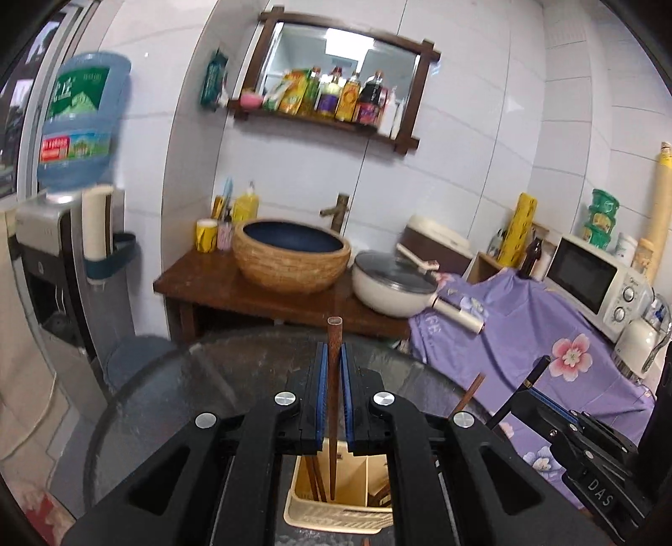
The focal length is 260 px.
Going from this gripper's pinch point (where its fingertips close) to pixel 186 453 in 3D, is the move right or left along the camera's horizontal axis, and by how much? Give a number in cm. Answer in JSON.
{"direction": "left", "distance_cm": 4.3}

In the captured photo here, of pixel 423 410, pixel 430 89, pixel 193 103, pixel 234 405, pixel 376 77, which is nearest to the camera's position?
pixel 234 405

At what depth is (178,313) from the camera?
81.3 cm

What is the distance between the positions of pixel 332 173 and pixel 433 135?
0.475 meters

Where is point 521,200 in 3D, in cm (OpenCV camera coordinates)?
(84.8, -37.2, 91.1)

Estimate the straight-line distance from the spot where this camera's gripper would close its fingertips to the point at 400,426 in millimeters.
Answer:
68

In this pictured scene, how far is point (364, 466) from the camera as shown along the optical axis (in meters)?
0.217

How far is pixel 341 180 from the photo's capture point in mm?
993

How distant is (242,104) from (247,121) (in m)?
0.109

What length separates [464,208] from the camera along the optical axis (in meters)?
1.069

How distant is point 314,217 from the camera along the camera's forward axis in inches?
41.39

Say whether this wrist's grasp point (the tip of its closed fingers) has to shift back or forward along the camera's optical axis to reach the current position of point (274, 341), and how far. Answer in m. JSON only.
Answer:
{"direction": "forward", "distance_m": 0.435}

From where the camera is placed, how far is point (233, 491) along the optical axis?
4.1 cm

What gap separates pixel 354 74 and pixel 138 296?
3.749 ft

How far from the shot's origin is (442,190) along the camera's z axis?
3.377 ft

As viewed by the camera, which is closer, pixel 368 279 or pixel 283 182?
pixel 368 279

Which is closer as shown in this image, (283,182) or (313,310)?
(313,310)

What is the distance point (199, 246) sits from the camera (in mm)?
875

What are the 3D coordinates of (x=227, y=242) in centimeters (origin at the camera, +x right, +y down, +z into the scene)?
(-41.4, -15.2, 91.9)

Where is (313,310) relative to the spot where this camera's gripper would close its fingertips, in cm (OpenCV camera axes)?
(-6.2, 4.4, 58.7)

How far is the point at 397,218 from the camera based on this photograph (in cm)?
107.6

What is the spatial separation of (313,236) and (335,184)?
243mm

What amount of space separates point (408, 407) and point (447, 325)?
75.4cm

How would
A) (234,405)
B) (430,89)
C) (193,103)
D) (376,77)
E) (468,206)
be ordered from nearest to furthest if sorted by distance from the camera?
(234,405) < (193,103) < (376,77) < (430,89) < (468,206)

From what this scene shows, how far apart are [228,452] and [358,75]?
3.676 ft

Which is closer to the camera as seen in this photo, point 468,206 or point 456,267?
point 456,267

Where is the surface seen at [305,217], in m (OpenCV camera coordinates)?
(-0.126, -0.269, 1.049)
